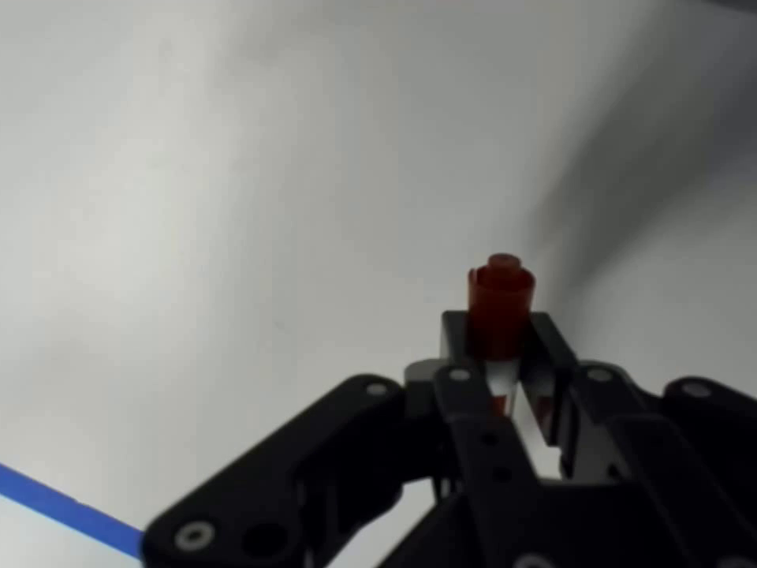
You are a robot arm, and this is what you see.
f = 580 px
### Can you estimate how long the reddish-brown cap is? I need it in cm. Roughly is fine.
3cm

